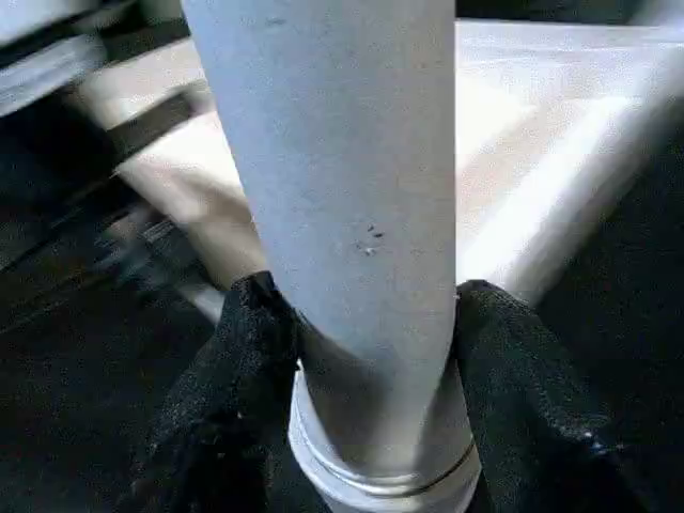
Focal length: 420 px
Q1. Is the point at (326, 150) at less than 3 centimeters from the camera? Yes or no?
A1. No.

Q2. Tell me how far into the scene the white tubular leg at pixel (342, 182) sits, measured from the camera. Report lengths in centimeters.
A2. 6.4 centimeters.

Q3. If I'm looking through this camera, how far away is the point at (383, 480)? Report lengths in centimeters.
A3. 10.6 centimeters.

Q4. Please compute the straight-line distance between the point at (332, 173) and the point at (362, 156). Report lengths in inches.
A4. 0.2 inches.

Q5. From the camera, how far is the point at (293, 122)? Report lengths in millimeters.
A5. 60 millimeters.

